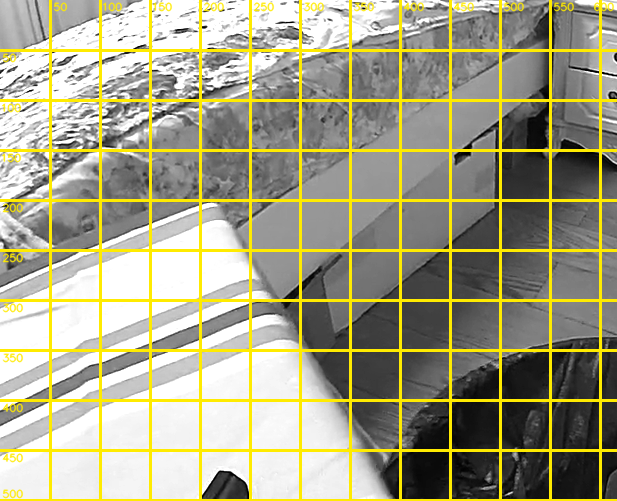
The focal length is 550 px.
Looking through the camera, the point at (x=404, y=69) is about 973 millimetres away.
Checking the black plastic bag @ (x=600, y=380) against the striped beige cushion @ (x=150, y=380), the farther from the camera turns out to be the black plastic bag.
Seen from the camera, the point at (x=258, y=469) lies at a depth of 186 millimetres.
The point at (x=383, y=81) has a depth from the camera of 940 millimetres.
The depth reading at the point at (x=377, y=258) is 1151 millimetres.
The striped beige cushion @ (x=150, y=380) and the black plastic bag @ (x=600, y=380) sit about 246 millimetres from each other.
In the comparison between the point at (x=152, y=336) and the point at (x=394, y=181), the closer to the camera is the point at (x=152, y=336).
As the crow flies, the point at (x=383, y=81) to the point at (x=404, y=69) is 64 millimetres.
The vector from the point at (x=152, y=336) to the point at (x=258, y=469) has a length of 101 millimetres.
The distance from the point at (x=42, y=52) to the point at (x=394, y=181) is 1051 millimetres.
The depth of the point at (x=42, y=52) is 1342 millimetres.
